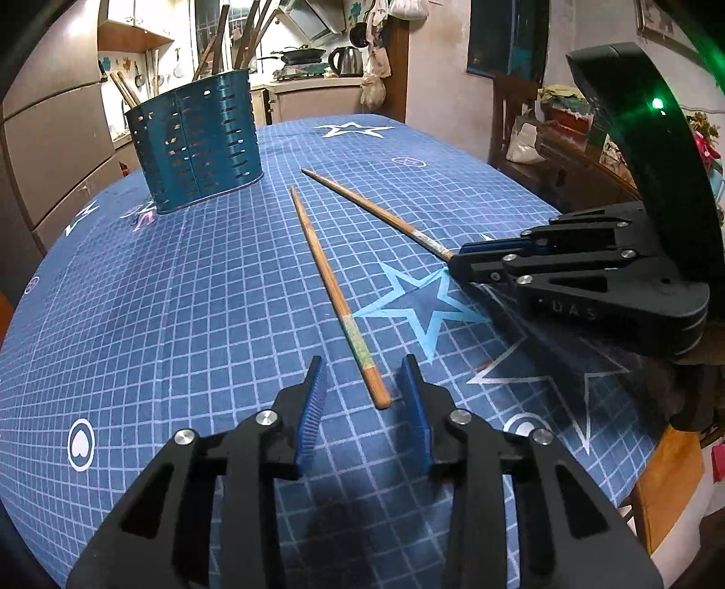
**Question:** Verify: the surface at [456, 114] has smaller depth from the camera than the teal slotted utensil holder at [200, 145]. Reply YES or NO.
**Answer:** NO

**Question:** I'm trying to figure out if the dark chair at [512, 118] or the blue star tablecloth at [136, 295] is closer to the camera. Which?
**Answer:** the blue star tablecloth

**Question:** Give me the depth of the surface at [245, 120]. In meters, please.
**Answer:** 0.237 m

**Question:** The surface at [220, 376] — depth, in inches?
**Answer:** 5.0 in

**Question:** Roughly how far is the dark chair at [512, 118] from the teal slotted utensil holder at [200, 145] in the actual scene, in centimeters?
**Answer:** 173.4 cm

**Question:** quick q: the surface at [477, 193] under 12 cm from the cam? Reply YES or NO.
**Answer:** NO

